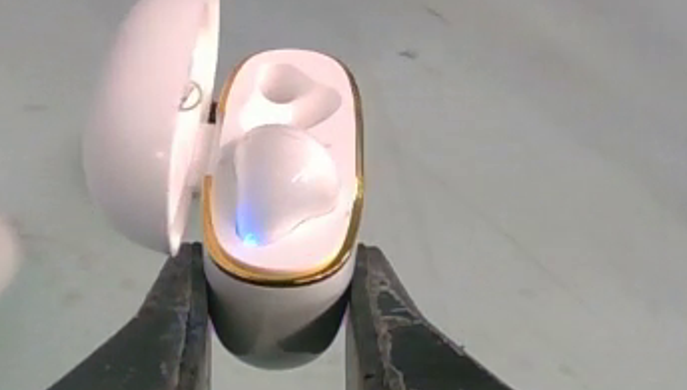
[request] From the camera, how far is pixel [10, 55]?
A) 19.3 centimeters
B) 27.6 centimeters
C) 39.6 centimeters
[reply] C
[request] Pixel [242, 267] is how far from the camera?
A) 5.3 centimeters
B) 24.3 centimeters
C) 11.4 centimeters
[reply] C
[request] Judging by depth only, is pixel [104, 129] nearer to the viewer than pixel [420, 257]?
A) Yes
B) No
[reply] A
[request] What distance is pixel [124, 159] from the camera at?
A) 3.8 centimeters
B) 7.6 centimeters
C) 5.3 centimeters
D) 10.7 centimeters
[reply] D
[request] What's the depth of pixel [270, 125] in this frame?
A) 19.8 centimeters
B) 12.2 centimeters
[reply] B
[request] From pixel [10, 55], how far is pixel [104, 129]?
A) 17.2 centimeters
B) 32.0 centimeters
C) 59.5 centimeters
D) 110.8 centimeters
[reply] B
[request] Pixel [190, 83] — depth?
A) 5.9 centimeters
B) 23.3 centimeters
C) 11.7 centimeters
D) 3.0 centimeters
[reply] C
